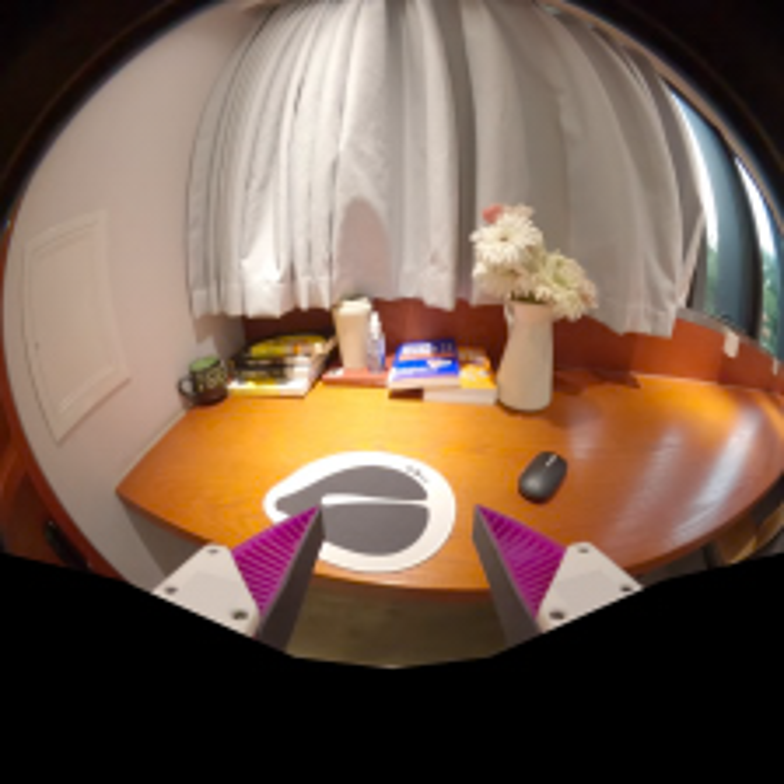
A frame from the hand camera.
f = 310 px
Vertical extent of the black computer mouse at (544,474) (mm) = 30
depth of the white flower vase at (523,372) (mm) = 559
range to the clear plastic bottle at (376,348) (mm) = 665
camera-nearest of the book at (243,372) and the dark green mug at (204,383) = dark green mug
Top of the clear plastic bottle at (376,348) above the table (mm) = 142
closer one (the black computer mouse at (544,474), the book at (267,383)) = black computer mouse
